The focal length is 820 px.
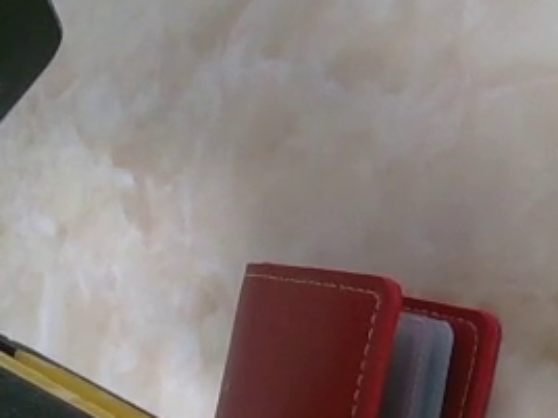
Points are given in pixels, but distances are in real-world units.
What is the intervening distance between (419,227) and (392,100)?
0.120 feet

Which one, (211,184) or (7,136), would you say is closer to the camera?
(211,184)

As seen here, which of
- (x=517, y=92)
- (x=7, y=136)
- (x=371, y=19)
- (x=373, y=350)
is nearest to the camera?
(x=373, y=350)

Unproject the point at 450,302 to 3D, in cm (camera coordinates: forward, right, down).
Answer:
(17.8, 3.8, 2.1)

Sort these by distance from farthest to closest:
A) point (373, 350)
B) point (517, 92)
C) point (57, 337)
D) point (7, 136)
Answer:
point (7, 136), point (57, 337), point (517, 92), point (373, 350)

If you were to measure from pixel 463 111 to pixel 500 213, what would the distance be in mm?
29

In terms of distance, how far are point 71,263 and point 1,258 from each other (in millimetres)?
81

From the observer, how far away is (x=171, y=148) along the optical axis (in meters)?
0.298

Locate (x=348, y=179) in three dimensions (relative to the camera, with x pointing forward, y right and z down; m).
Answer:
(0.217, 0.019, -0.007)

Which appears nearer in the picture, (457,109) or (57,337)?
(457,109)

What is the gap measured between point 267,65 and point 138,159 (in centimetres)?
7.8

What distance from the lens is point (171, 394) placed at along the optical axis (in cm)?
26.3

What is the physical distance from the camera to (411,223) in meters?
0.194

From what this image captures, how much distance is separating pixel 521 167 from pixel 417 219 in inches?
1.22

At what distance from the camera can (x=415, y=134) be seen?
200 millimetres

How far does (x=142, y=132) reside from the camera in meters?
0.318

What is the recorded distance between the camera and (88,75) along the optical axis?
0.370 metres

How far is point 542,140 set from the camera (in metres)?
0.168

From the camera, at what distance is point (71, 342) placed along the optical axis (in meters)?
0.330

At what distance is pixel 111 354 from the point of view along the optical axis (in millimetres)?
301

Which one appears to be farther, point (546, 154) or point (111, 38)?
point (111, 38)

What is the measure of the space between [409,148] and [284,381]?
2.58 inches

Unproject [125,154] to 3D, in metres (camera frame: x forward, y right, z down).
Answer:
(0.325, -0.056, -0.019)
